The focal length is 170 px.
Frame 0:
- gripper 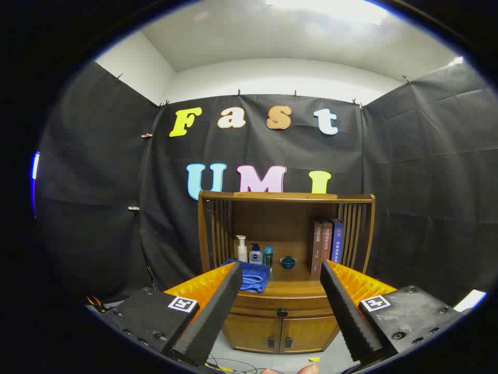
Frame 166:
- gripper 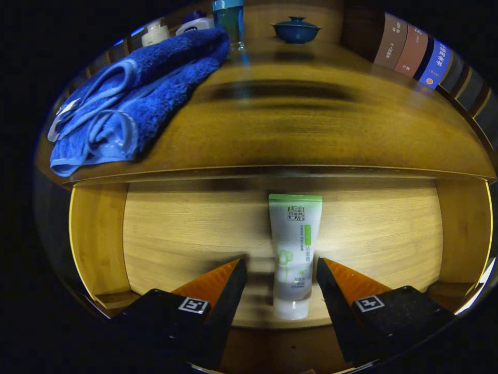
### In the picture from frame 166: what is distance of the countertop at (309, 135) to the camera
~7.3 centimeters

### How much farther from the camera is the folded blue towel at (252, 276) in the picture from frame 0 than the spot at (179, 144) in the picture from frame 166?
43.2 centimeters

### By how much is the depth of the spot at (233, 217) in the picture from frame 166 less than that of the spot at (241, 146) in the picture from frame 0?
103.3 centimeters

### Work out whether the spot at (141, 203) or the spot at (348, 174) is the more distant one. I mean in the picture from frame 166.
The spot at (141, 203)

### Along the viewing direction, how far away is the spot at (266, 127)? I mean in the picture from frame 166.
~7.8 centimeters

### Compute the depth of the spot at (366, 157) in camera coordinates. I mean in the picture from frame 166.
~6.4 centimeters

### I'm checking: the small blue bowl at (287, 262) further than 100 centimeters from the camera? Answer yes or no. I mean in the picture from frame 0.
No

